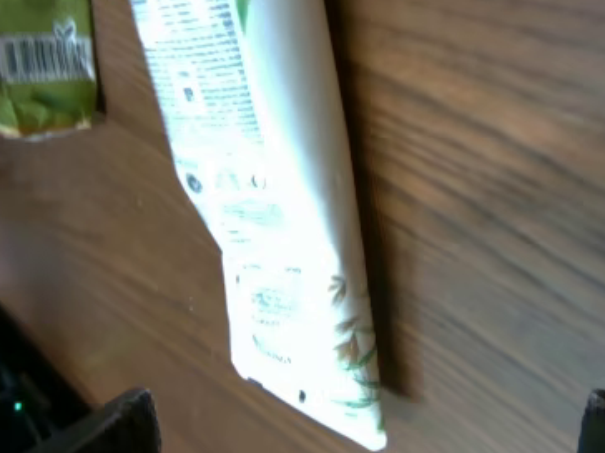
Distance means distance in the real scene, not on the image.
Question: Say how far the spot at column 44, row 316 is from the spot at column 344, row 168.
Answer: 38.1 centimeters

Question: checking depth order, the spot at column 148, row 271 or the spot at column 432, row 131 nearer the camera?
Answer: The spot at column 432, row 131

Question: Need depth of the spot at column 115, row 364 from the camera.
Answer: 38.9 centimeters

